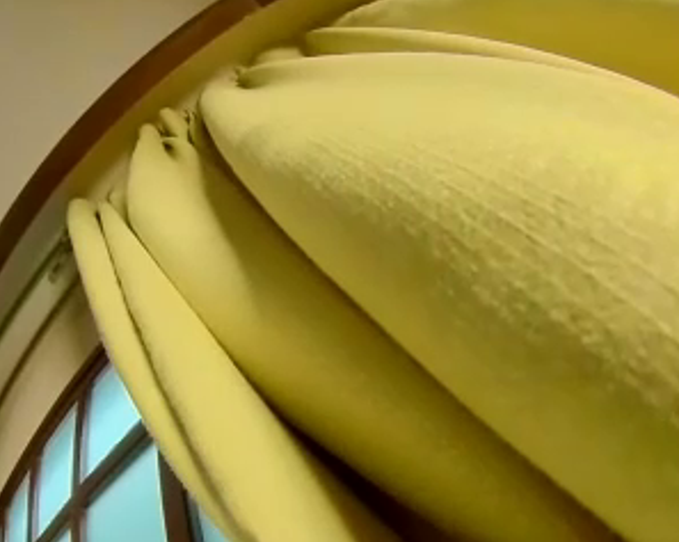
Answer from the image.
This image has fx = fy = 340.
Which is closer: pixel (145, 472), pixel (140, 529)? Pixel (140, 529)
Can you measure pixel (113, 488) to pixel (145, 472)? 8.9 cm
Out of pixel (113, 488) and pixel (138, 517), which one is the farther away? Pixel (113, 488)
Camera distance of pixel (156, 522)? 30.1 cm
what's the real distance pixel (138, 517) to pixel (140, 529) 1.6 cm
